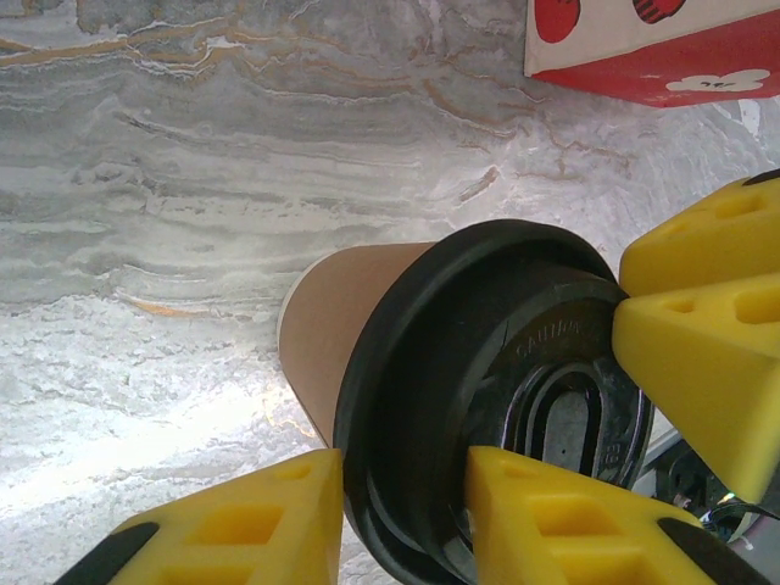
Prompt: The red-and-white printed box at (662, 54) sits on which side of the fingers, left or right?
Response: Easy: right.

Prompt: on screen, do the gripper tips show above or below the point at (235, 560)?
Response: The gripper tips appear above the point at (235, 560) in the camera image.

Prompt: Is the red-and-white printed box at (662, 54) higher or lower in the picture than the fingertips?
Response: In the picture, the red-and-white printed box at (662, 54) appears higher than the fingertips.

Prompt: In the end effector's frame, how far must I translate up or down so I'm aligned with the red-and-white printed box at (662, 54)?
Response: You'd move 7.6 centimeters up.

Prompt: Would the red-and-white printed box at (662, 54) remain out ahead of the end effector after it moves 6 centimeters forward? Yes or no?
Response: Yes.

